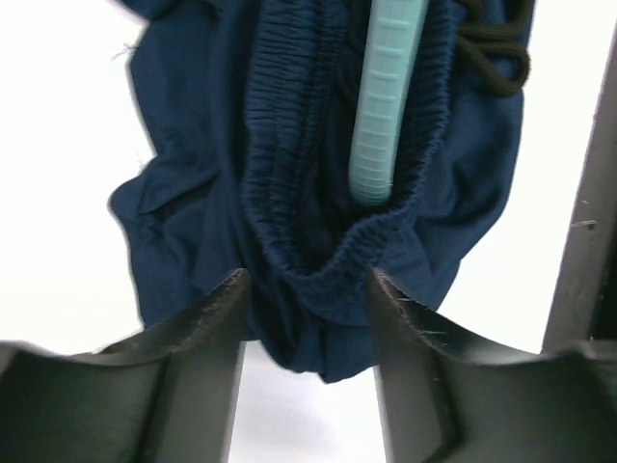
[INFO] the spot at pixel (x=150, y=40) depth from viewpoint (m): 0.224
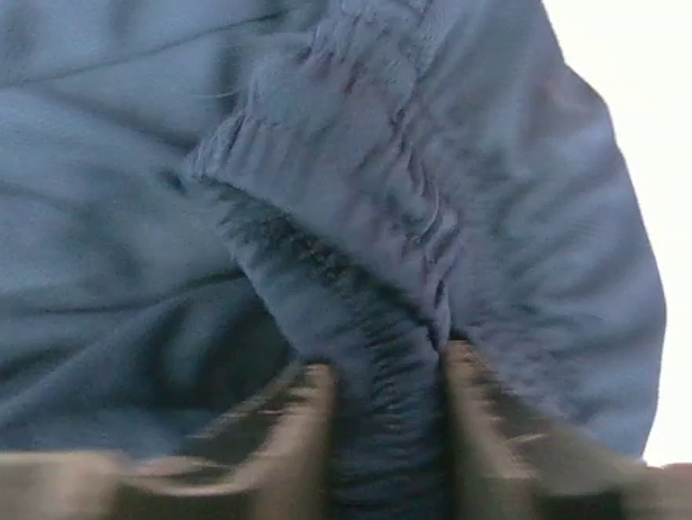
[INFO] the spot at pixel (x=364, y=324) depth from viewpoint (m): 0.128
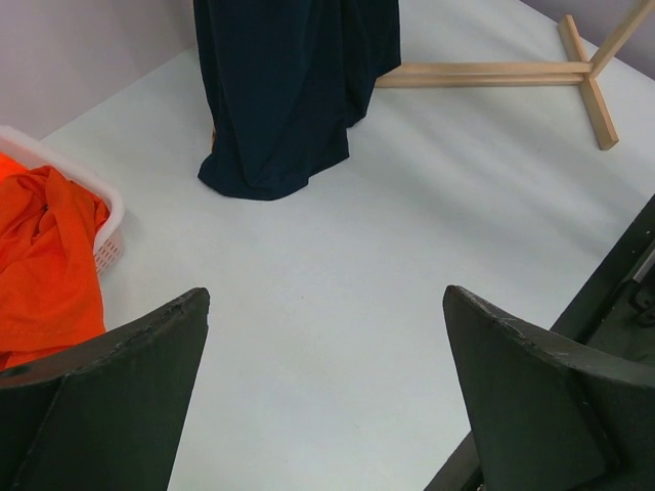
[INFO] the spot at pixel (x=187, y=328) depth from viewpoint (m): 0.126
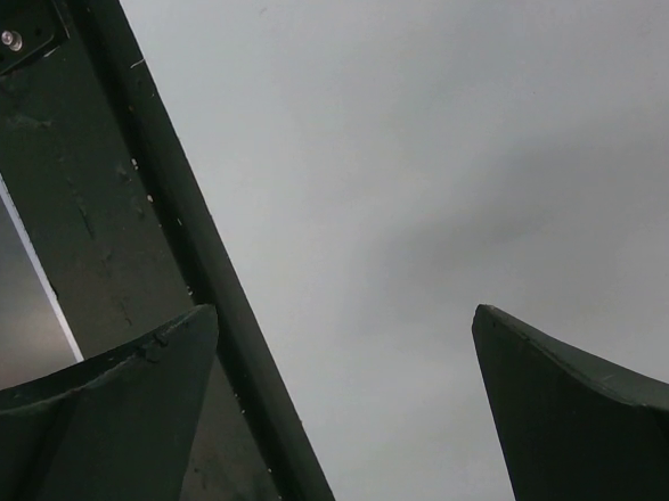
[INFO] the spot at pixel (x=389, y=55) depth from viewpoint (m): 0.286
